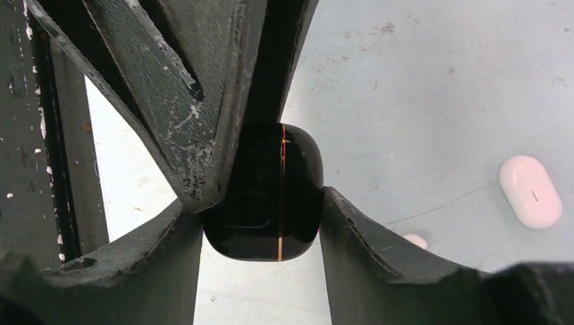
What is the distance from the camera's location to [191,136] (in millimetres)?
100

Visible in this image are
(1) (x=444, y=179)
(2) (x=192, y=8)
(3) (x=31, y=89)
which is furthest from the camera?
(1) (x=444, y=179)

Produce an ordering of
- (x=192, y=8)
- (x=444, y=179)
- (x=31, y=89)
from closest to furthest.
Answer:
(x=192, y=8)
(x=31, y=89)
(x=444, y=179)

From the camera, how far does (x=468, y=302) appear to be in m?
0.046

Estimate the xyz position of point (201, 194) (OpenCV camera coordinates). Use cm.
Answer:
(-2.5, 0.9, 10.8)

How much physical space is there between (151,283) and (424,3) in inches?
14.15

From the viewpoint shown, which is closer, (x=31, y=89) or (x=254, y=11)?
(x=254, y=11)

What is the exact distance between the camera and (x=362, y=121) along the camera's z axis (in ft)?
1.081

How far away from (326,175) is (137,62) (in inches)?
9.37

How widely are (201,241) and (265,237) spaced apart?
0.024 meters

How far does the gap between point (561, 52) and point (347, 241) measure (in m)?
0.400

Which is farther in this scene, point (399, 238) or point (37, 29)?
point (37, 29)

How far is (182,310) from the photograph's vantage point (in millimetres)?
102

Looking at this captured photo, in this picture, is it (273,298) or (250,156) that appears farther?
(273,298)

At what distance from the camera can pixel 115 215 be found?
284 mm

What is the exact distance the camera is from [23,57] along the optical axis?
0.275 metres

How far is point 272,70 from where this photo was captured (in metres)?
0.132

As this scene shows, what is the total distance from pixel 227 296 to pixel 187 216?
0.207 metres

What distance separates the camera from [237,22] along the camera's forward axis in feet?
0.278

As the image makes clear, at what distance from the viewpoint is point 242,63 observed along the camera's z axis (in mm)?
90

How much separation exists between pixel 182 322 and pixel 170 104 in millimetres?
60

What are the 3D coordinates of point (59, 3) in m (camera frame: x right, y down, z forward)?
(-0.059, -0.041, 0.090)

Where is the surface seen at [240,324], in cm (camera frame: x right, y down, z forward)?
(-3.8, 12.9, 29.9)
